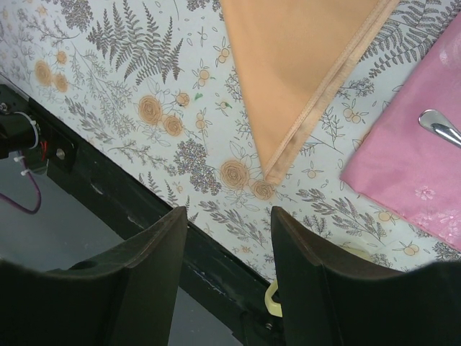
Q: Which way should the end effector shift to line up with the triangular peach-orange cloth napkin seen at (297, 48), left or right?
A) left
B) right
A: B
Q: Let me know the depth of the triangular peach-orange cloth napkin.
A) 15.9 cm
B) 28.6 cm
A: B
